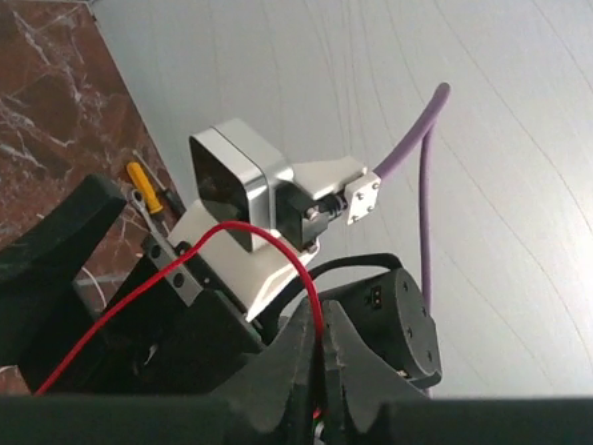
Nearer to camera: the spot at pixel [589, 107], or the spot at pixel [259, 272]? Answer: the spot at pixel [259, 272]
Nearer to camera: the spot at pixel [92, 247], or the spot at pixel [117, 89]? Answer: the spot at pixel [92, 247]
Nearer to camera: the spot at pixel [504, 231], or the spot at pixel [265, 200]? Answer: the spot at pixel [265, 200]
